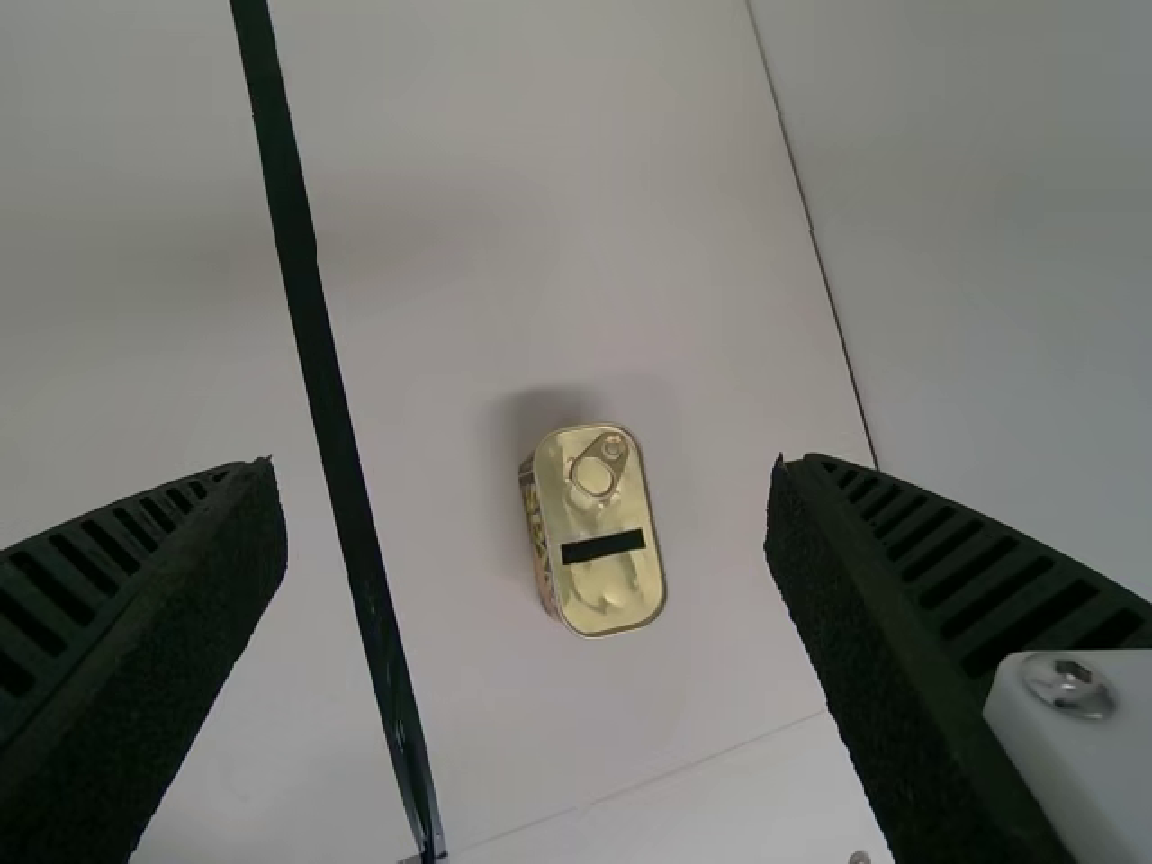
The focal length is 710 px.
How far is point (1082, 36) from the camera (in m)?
0.290
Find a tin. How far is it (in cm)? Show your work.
Position in the image: (603, 585)
Edges: (571, 427), (611, 634)
Span in the image = √((611 - 571)² + (634 - 427)²) = 211 px
Physical span ≈ 10.1 cm
Distance = focal length · physical span / span in the image = 710 · 10.1 / 211 = 34.0 cm
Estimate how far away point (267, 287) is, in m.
0.364
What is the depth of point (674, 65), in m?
0.448
